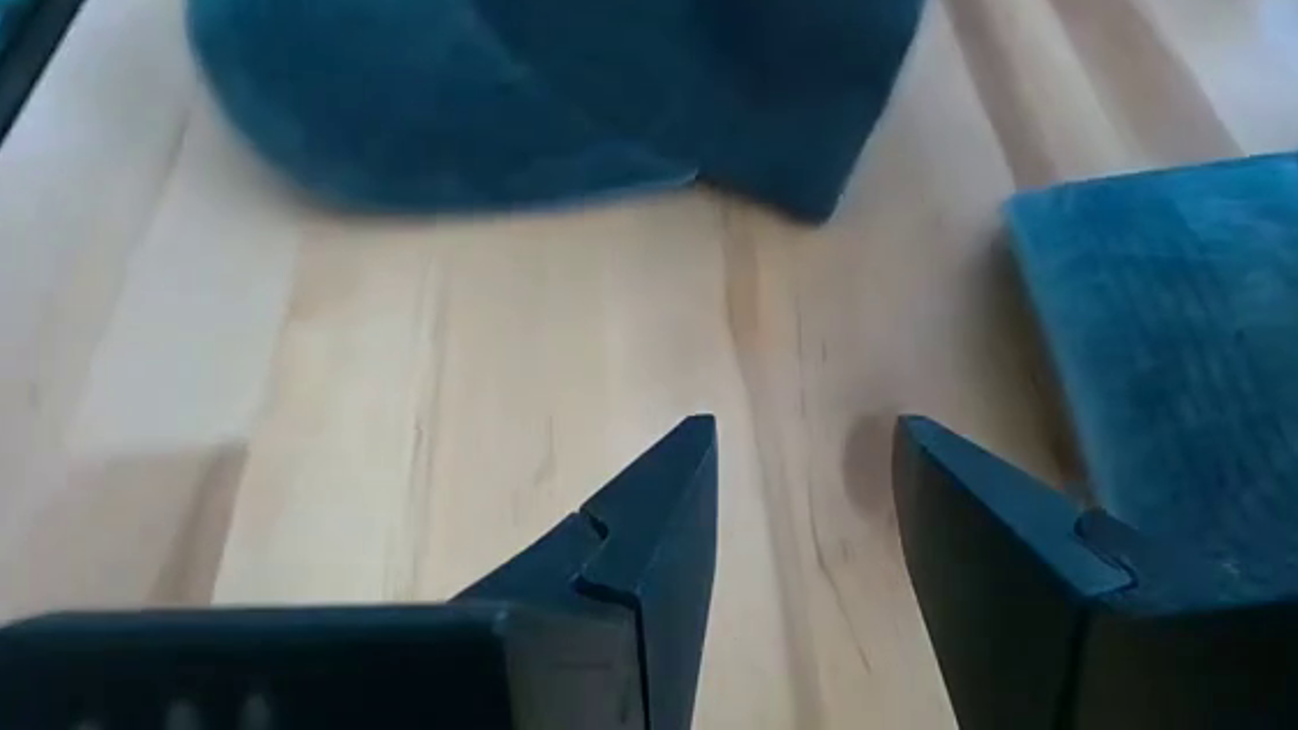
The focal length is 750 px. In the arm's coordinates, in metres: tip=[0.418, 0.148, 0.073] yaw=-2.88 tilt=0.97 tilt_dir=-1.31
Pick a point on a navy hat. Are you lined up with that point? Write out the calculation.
Navy hat: at (479, 51)
Where the gripper would land, going straight down: (787, 587)
Gap right in the picture ≈ -0.083 m
Gap up in the picture ≈ 0.131 m
Picture right, in the arm's axes = (cos(yaw), sin(yaw)) = (cos(-2.88), sin(-2.88)) = (-0.966, -0.259)
Picture up, in the arm's axes = (-sin(yaw), cos(yaw)) = (0.259, -0.966)
Move = gap right × picture right + gap up × picture up = -0.083 × (-0.966, -0.259) + 0.131 × (0.259, -0.966) = (0.114, -0.105) m
Goal = tip + move = (0.418, 0.148) + (0.114, -0.105) = (0.532, 0.043) m
Length of the move = √(0.114² + (-0.105)²) = 0.155 m
Lined up (within 0.02 m)? 0.155 ≥ 0.02, so no
